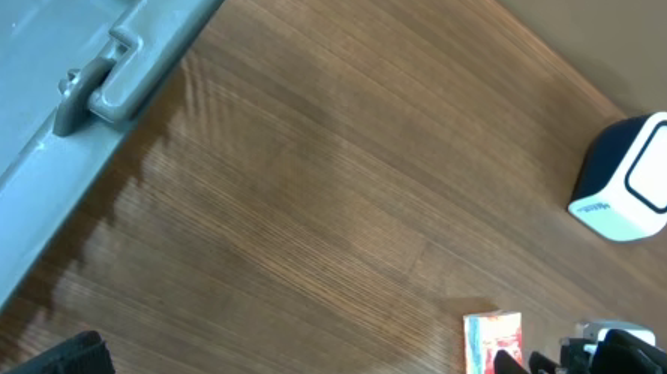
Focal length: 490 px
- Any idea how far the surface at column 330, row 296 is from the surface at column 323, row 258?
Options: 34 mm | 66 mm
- 34 mm
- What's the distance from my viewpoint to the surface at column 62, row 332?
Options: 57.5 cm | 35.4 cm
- 35.4 cm
